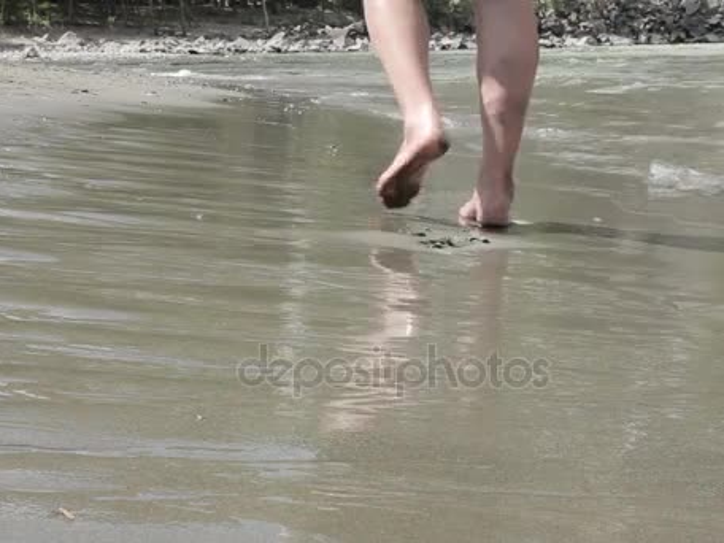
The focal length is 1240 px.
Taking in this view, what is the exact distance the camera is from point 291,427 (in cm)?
118

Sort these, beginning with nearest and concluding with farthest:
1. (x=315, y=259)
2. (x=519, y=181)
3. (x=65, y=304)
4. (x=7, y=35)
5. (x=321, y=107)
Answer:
1. (x=65, y=304)
2. (x=315, y=259)
3. (x=519, y=181)
4. (x=321, y=107)
5. (x=7, y=35)

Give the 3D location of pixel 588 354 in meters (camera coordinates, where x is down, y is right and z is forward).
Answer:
(0.11, 0.29, 1.58)

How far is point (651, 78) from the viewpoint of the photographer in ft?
38.9

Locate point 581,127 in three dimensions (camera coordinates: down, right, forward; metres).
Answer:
(-0.67, 1.03, 5.78)

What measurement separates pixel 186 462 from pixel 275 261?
1094mm

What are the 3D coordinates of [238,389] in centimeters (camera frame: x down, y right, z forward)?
(12, -13, 131)

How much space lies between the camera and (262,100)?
902 cm

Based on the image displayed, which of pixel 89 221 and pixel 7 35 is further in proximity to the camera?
pixel 7 35

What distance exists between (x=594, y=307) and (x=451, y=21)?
41187mm

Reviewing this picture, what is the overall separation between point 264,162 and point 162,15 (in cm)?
3747

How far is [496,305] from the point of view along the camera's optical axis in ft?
6.13

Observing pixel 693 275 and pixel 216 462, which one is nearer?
pixel 216 462

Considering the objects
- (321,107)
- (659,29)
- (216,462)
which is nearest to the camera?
(216,462)

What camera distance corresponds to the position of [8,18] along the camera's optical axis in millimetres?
34071

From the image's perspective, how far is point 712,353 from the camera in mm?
1626

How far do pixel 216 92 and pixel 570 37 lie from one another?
96.7 feet

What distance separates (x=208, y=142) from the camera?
4.88 meters

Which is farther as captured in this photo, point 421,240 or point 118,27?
point 118,27

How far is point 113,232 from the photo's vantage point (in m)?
2.33

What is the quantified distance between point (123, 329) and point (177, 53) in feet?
85.2

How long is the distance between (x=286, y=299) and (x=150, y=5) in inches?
1564

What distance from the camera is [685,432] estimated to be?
125 cm
